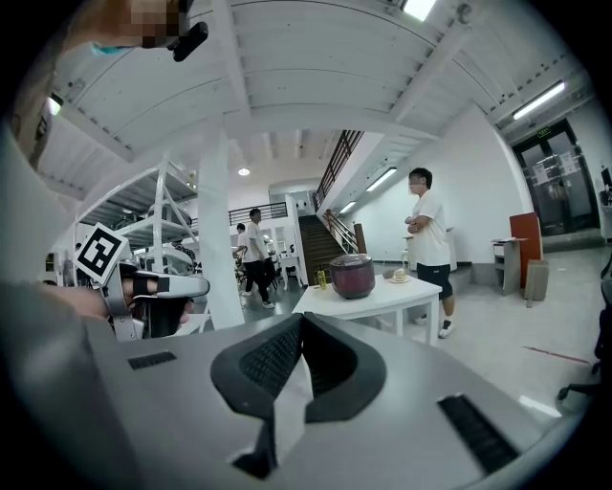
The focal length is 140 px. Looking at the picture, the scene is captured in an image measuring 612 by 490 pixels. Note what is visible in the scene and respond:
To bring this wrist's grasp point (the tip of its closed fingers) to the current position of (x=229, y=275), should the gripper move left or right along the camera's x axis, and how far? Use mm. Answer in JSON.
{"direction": "left", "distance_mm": 738}

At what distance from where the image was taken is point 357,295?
73.1 centimetres

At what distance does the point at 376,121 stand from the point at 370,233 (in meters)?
3.937

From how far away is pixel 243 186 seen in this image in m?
7.194

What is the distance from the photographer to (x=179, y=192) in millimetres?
1157

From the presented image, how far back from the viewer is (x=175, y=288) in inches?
5.53

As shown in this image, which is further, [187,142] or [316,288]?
[187,142]

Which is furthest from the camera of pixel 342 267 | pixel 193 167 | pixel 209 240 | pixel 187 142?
pixel 193 167

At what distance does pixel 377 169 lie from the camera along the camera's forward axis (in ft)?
10.830

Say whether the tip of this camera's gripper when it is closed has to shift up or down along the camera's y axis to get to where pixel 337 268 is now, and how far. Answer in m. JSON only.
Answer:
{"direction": "down", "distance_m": 0.086}

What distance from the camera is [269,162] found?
7.347 meters

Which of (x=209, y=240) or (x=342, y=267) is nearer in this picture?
(x=342, y=267)

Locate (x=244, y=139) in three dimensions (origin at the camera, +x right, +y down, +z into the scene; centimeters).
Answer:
(-271.0, -454.2, 525.6)

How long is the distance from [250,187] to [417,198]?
7.465 m

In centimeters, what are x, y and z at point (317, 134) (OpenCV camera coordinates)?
(56.2, -513.6, 589.9)

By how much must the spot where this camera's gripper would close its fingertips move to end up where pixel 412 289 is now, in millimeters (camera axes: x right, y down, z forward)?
(604, 210, 575)

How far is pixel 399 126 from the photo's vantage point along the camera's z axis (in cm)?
155.9

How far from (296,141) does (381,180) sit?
16.923ft

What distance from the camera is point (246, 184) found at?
721.9cm

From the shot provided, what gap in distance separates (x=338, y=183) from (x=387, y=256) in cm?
271.5

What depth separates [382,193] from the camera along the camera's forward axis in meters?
3.885

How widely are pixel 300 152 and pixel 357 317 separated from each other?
831.4 centimetres

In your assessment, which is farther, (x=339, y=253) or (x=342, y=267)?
(x=339, y=253)

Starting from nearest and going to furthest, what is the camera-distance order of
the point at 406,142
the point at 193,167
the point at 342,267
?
1. the point at 342,267
2. the point at 406,142
3. the point at 193,167

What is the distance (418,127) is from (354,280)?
2778 mm

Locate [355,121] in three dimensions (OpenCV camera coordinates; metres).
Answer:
(0.647, -1.602, 1.513)

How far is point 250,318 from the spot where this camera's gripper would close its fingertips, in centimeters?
231.1
